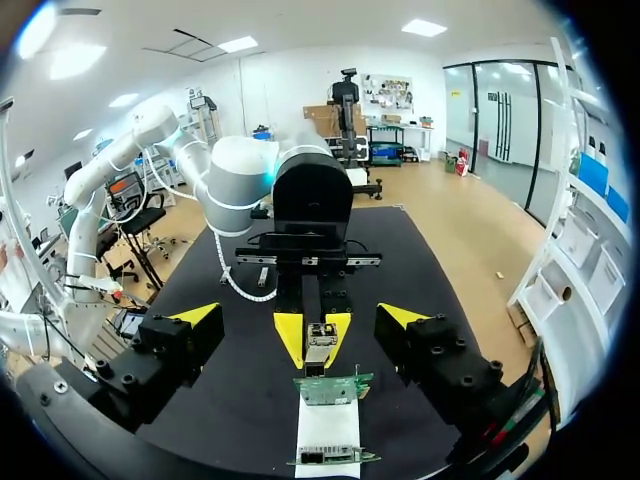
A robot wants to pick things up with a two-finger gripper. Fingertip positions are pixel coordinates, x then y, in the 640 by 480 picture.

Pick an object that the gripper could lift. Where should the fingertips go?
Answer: [[290, 350], [352, 345]]

